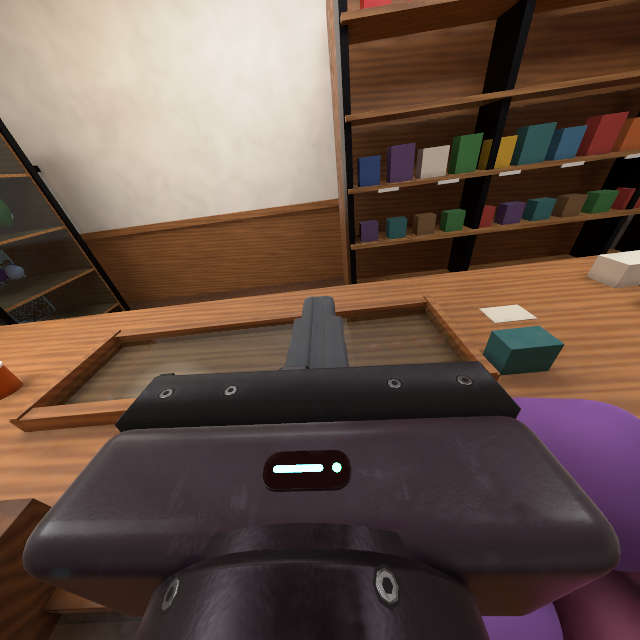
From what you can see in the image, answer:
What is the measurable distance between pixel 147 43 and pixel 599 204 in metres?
4.831

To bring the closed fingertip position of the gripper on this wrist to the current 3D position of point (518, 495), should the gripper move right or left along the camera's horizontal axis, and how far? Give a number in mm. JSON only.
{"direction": "right", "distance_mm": 38}

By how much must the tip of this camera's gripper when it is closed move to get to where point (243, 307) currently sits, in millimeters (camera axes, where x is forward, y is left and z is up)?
(1248, 468, 69)

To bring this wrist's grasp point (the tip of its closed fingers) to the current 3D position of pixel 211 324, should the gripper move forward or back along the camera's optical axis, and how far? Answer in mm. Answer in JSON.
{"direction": "forward", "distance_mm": 993}

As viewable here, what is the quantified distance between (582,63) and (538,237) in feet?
4.910

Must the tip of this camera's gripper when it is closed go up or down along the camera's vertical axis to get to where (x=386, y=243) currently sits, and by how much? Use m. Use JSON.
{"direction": "up", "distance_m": 0.757}

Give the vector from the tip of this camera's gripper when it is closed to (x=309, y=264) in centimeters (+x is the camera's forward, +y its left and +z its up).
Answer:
(355.3, 16.9, 88.7)

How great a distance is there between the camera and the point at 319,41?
242.7cm

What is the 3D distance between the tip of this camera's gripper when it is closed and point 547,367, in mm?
986

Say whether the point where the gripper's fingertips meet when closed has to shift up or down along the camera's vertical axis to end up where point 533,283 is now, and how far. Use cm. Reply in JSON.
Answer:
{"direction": "up", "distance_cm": 18.9}

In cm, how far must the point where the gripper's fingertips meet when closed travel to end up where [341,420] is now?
10.7

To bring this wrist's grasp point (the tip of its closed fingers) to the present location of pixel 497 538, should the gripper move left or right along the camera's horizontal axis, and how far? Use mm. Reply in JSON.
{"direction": "right", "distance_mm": 30}

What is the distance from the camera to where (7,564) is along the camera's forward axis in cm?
39.0

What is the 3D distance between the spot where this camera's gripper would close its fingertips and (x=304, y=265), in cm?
367.4

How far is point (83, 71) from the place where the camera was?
251.2 centimetres

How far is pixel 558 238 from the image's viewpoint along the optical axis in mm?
2790

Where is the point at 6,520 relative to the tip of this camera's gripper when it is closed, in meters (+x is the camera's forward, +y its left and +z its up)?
(0.241, 0.551, -0.360)

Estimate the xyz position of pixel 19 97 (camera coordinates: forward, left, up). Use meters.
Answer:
(2.615, 3.410, 2.525)

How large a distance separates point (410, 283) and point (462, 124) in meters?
1.956

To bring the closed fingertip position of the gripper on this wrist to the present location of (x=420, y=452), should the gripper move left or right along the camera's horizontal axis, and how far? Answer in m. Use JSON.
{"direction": "right", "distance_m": 0.023}
